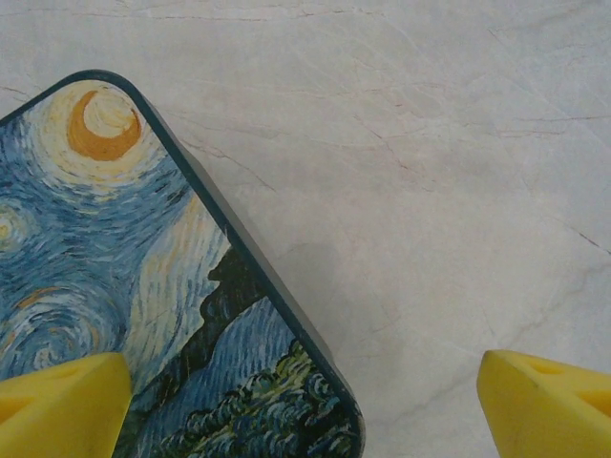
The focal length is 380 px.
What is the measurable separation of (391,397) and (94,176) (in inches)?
5.72

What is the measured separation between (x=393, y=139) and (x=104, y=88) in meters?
0.122

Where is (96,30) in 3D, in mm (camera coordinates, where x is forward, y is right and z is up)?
(180, -99, 97)

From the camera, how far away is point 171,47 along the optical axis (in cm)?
17.9

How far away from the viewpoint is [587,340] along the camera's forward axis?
6.55 inches

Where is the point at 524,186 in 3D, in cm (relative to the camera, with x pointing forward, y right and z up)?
(17.3, 10.4, 2.0)

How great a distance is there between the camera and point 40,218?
97 millimetres

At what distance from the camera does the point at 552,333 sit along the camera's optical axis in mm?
167

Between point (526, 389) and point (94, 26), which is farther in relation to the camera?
point (94, 26)

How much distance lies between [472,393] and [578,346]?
0.172ft

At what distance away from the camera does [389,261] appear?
170mm

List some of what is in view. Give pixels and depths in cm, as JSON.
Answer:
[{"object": "painted tin", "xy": [143, 286], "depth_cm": 9.5}]

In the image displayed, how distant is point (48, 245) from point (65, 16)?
0.480 feet

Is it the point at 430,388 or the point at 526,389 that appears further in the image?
the point at 430,388

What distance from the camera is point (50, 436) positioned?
0.066m

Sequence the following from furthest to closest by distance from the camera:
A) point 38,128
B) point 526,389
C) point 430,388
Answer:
point 430,388, point 38,128, point 526,389

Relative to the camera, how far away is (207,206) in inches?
3.82

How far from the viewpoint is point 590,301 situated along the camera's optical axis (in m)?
0.168
